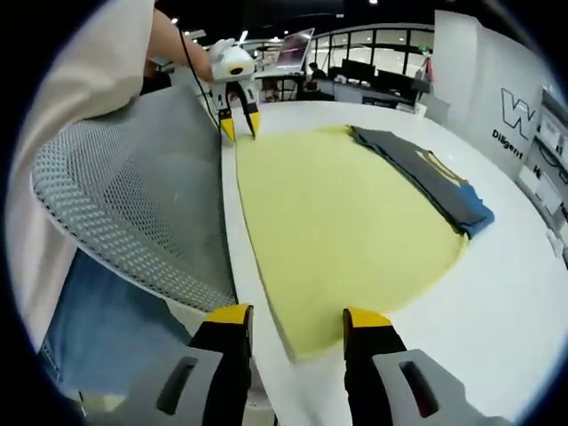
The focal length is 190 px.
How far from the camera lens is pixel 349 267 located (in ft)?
0.505

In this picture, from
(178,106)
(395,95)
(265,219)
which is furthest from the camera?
(395,95)

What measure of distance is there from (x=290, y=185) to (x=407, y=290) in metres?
0.179

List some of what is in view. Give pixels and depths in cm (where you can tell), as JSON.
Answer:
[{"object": "garment", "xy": [435, 182], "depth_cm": 25.7}, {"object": "white worktop", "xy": [498, 293]}, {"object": "yellow template", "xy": [346, 222], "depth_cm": 19.1}]

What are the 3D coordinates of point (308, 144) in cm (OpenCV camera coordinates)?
(2.6, -14.6, 32.8)

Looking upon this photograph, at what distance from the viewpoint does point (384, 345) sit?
6.4cm

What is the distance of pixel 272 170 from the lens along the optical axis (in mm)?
258

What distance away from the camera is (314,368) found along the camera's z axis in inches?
3.85

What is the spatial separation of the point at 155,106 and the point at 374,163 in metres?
0.351

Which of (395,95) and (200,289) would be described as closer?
(200,289)

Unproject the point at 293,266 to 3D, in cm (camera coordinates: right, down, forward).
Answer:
(-0.1, 3.7, 15.5)

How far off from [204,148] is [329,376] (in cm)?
33.4

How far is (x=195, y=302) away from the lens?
99 millimetres

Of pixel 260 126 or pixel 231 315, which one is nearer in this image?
pixel 231 315

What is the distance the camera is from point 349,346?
0.075 meters

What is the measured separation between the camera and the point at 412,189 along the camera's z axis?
24.0 centimetres

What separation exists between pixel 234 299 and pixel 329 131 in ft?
1.247

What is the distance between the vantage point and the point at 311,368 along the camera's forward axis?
0.321ft
